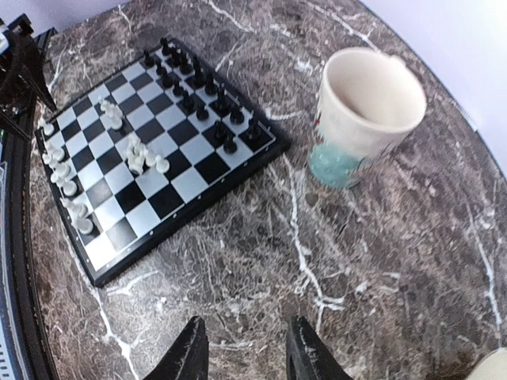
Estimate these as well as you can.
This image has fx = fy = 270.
1. Along the line the hand is pointing, how far ahead of the fingertips does the board at (199, 186) lie (meters)?
about 0.206 metres
